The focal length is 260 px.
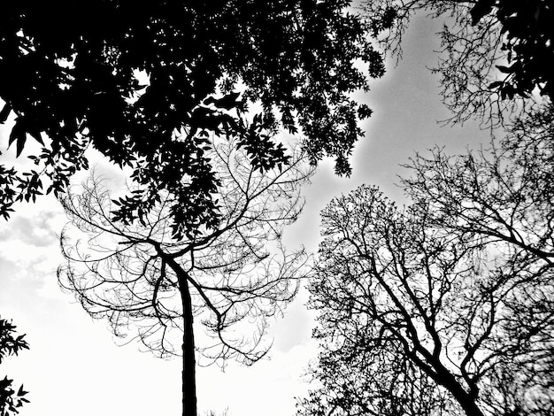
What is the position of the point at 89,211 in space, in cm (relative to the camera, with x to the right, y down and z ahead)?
(-436, 9, 611)

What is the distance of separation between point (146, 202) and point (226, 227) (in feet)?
9.10

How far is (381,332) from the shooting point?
27.6 feet

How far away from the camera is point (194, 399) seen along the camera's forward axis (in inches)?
200

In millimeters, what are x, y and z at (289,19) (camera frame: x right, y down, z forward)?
(226, -3332, 4629)

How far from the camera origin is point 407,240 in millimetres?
9484

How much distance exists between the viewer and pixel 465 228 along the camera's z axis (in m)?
7.52

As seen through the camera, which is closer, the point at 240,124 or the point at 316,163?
the point at 240,124

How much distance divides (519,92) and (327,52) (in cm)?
317

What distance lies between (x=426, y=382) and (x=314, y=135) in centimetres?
723

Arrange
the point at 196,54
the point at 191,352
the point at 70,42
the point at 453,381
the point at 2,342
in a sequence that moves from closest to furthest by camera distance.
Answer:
the point at 70,42 < the point at 196,54 < the point at 2,342 < the point at 191,352 < the point at 453,381

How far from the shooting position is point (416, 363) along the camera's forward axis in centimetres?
823

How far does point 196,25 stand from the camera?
3949 mm

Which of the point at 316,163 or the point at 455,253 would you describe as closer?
the point at 316,163

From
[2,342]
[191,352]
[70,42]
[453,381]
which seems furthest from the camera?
[453,381]

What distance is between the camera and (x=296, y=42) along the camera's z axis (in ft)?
15.8

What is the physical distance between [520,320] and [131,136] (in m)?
7.86

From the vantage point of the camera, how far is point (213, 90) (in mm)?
2615

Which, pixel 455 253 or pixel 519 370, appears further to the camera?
pixel 455 253

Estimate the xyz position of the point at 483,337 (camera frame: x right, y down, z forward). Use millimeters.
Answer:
(5922, 3716, 7523)

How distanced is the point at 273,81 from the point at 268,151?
94.1 inches

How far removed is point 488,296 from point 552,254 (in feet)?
5.16

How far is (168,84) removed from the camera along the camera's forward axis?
2.59 metres
